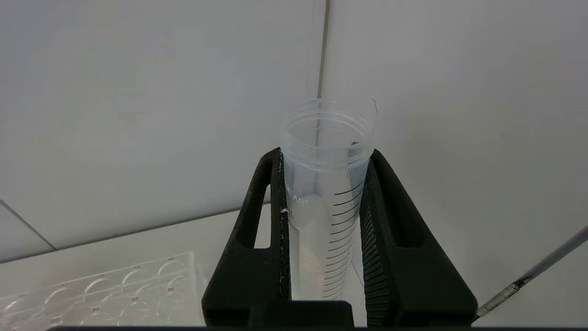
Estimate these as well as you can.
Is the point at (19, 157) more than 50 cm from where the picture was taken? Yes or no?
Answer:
no
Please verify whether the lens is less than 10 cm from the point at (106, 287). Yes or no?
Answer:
no
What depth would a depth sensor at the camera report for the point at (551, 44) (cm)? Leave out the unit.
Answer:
13.2
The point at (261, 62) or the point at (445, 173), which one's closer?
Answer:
point at (445, 173)
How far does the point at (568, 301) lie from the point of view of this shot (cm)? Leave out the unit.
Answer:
14.7
